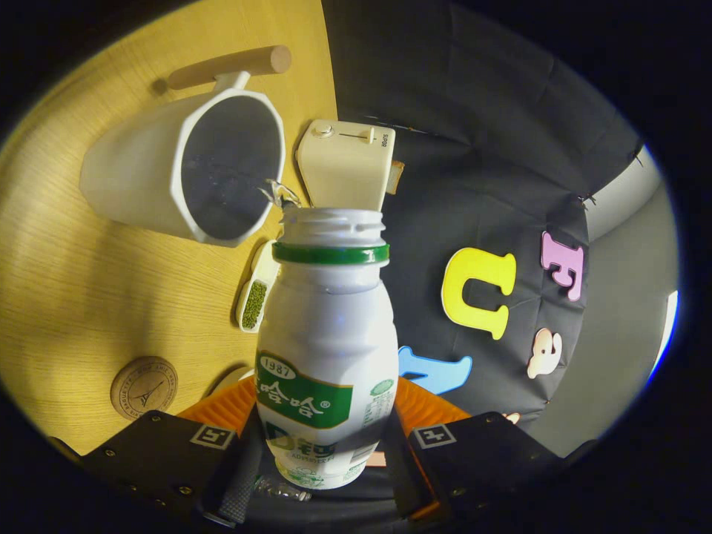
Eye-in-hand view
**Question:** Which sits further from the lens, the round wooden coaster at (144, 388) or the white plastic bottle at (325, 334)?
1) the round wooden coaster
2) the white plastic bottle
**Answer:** 1)

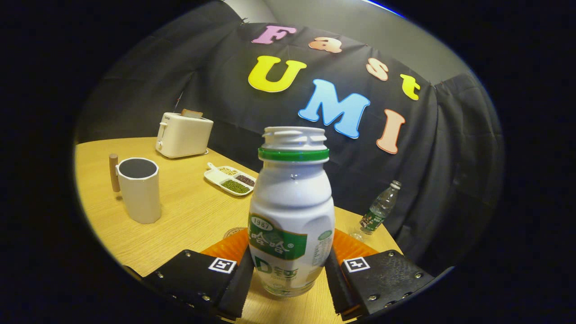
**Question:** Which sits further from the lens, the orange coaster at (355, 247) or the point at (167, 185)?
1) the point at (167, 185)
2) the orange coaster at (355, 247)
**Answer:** 1)

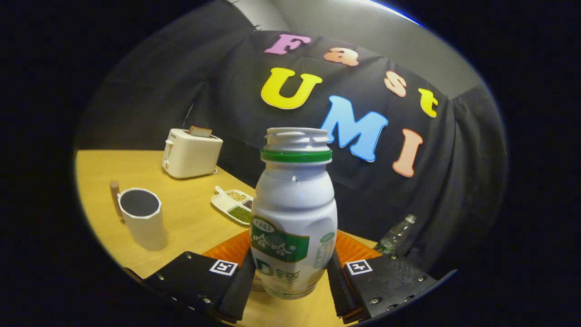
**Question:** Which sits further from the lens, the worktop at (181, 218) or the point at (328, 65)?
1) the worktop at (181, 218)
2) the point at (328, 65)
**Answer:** 2)

